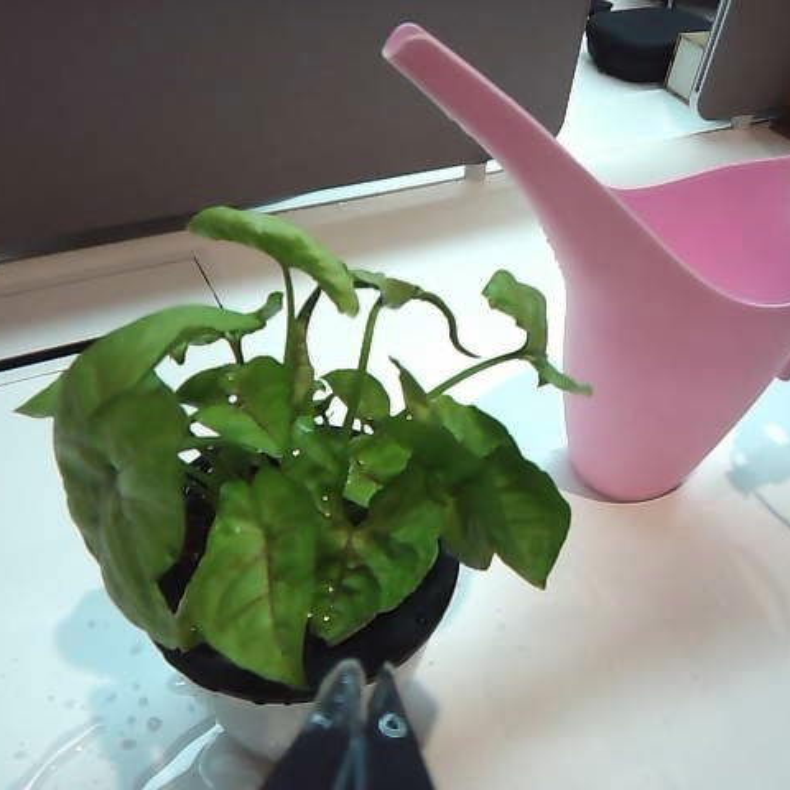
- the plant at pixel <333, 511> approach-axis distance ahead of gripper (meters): 0.12
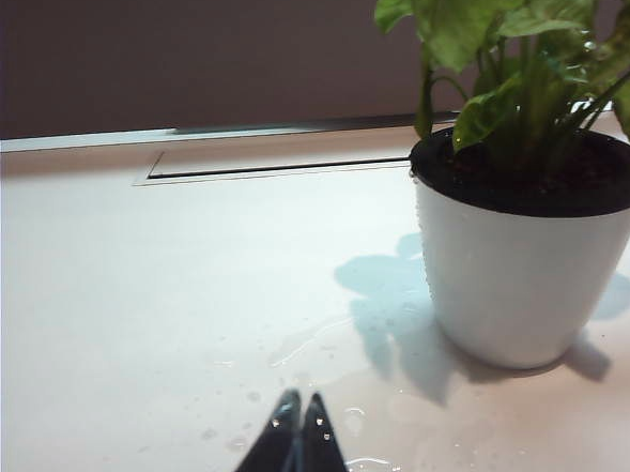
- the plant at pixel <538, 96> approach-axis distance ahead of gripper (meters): 0.18
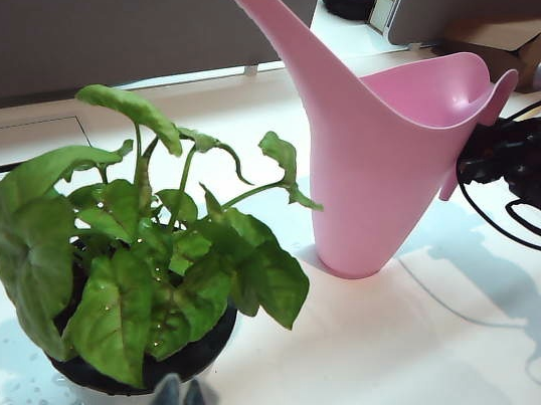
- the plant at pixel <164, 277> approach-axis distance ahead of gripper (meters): 0.12
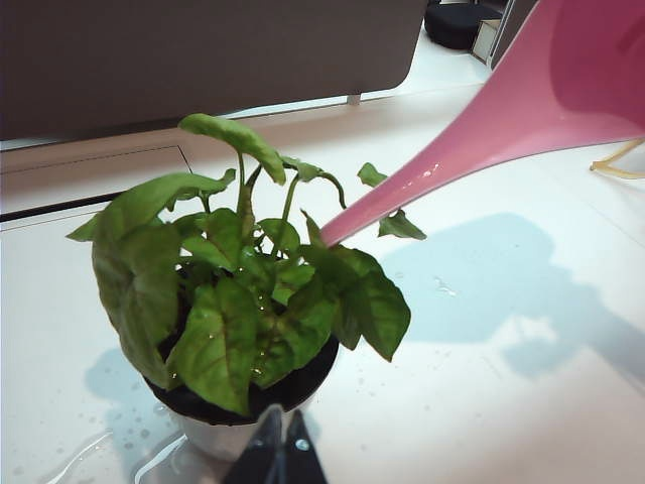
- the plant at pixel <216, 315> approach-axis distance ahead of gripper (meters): 0.11
